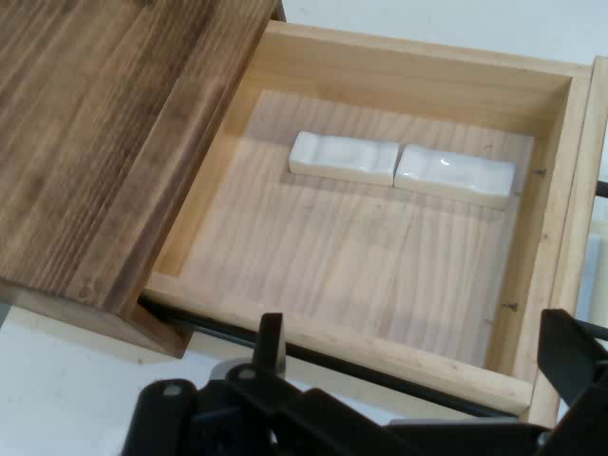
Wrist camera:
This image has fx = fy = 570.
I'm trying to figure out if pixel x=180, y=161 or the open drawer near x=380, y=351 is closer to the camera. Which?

The open drawer near x=380, y=351

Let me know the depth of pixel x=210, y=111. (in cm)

Roughly 49.6 centimetres

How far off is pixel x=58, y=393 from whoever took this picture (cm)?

Roughly 54.8 centimetres

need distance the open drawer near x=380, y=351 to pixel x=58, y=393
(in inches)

Roughly 12.9 inches

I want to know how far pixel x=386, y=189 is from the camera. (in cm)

Roughly 56.3 centimetres

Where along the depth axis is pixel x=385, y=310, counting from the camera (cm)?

Roughly 50.7 centimetres

